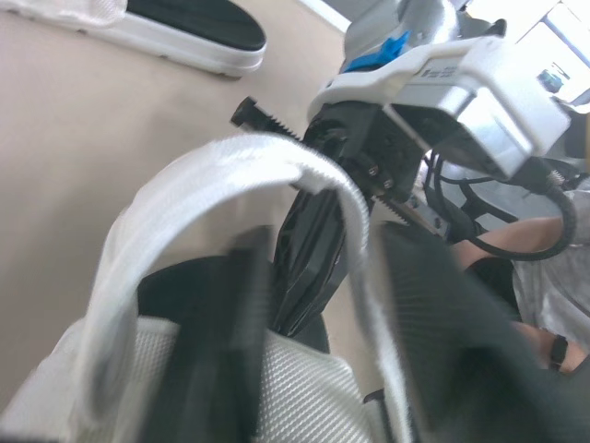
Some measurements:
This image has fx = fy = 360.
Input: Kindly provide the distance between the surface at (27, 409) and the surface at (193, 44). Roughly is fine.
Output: 24 cm.
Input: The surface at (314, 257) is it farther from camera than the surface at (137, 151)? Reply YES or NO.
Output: NO.
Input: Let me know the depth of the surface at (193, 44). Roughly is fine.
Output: 25 cm.
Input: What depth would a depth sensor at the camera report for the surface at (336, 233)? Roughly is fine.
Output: 15 cm.
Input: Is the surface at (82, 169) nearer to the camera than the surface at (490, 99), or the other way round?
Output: The surface at (490, 99).
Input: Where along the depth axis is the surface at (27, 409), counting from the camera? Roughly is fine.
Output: 7 cm.
